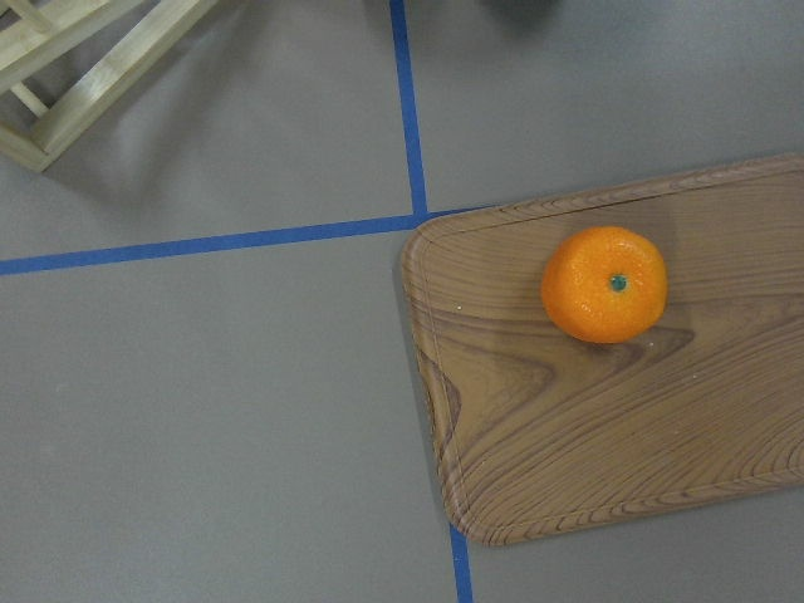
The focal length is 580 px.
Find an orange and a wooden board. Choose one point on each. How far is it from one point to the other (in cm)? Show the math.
Orange: at (604, 282), depth: about 33.6 cm
Wooden board: at (562, 434), depth: about 37.8 cm
Difference across the image: about 9.8 cm
Depth difference = 37.8 - 33.6 = 4.2 cm
Straight-line distance = sqrt(difference across the image^2 + depth difference^2) = sqrt(9.8^2 + 4.2^2) = 10.7 cm
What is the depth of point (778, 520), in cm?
38.7
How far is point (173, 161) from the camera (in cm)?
39.9
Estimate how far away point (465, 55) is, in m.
0.408
